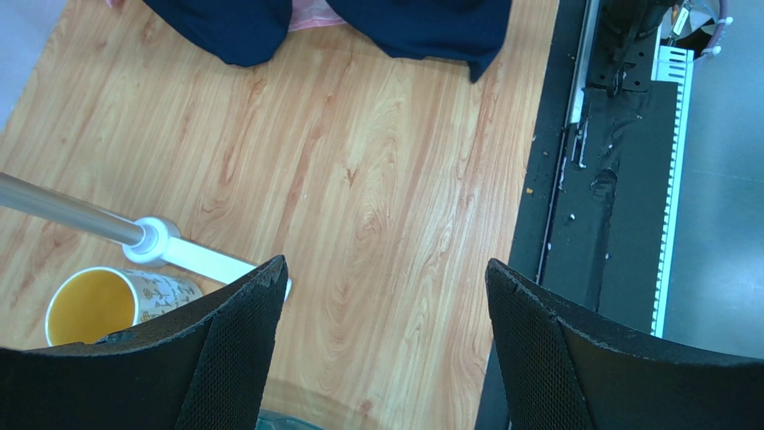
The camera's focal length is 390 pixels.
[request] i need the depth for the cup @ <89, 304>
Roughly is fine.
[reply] Somewhere near 37 cm.
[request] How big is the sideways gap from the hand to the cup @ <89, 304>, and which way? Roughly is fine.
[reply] 29 cm to the left to line up with the cup @ <89, 304>.
